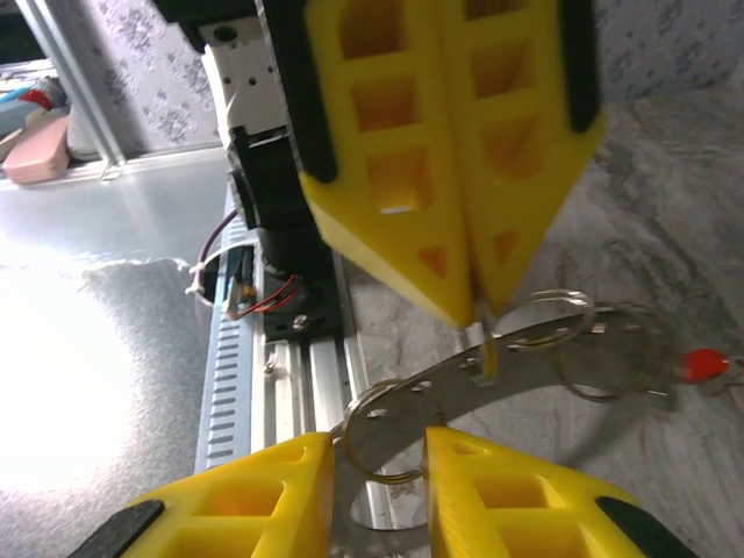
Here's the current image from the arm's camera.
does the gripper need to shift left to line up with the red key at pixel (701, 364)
No.

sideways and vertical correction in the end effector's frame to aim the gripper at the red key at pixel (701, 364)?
24.8cm right, 13.2cm down.

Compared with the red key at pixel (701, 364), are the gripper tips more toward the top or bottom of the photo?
Bottom.

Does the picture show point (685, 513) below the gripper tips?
Yes.

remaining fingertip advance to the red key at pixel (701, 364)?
21.0cm.

